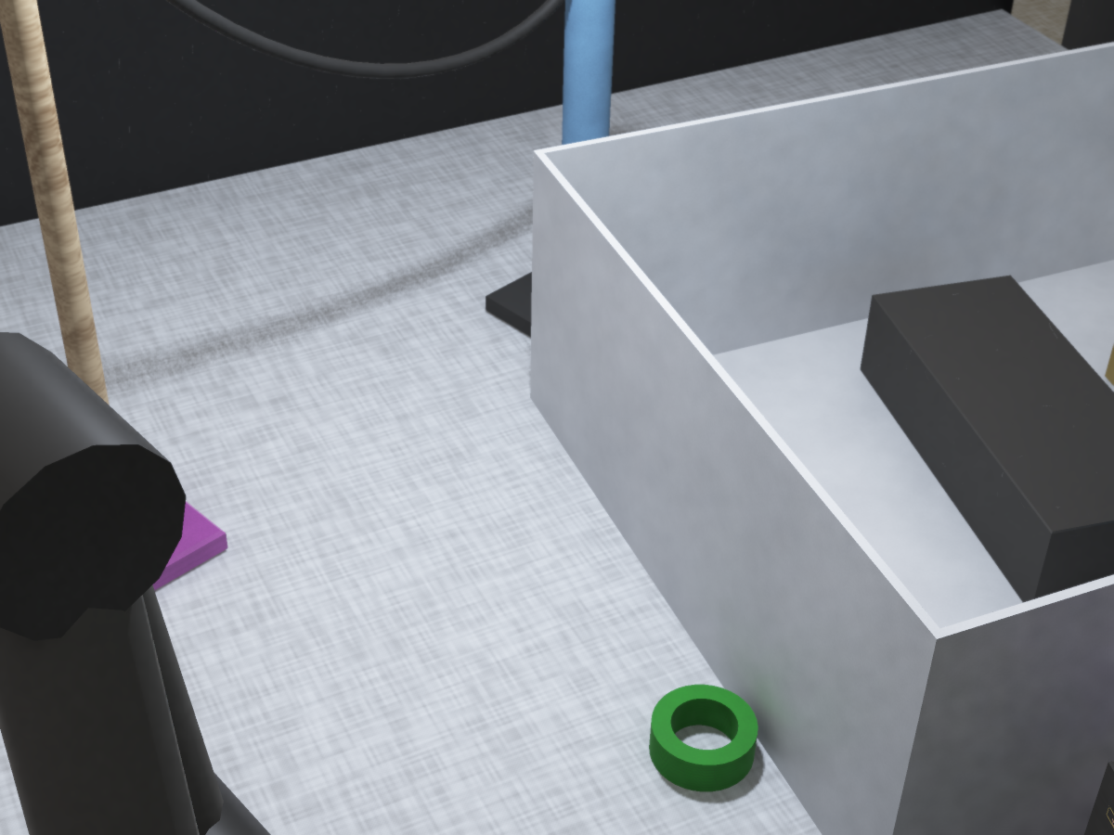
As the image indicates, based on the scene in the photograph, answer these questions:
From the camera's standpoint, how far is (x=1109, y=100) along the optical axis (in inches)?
42.00

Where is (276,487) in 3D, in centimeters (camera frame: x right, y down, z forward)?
(-15.9, 4.0, 95.5)

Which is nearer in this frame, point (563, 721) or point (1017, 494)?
point (563, 721)

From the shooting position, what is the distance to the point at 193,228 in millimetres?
1171

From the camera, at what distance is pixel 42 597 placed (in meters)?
0.468

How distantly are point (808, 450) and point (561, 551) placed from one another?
16.9 centimetres

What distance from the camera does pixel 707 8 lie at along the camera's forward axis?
1.339 meters

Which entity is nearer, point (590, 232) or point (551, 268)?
point (590, 232)

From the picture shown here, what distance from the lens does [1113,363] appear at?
1.037 meters

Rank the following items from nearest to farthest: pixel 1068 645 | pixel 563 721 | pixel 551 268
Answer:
1. pixel 1068 645
2. pixel 563 721
3. pixel 551 268

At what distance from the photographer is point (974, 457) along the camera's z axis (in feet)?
3.009

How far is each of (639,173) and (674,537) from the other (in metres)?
0.222

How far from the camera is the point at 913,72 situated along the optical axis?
1.384 m

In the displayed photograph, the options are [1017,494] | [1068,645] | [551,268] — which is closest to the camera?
[1068,645]

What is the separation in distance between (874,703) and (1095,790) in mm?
134

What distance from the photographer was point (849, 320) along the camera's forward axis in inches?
42.92

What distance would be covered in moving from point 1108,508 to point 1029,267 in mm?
306

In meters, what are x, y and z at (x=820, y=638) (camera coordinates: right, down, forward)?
(0.113, 0.095, 0.726)

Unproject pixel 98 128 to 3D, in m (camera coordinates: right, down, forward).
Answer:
(-0.315, -0.199, 1.159)

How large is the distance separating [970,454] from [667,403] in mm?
199

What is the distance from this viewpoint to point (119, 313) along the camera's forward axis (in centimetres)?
108.8

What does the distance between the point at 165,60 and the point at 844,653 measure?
26.95 inches
